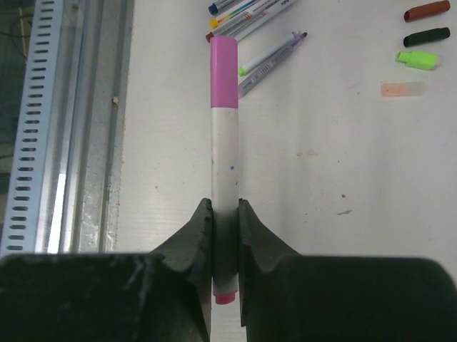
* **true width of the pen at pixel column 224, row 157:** 12 millimeters
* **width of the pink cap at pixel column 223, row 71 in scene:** 12 millimeters
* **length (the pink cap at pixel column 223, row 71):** 30 millimeters
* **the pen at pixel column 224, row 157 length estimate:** 115 millimeters
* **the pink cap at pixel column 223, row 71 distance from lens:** 120 millimeters
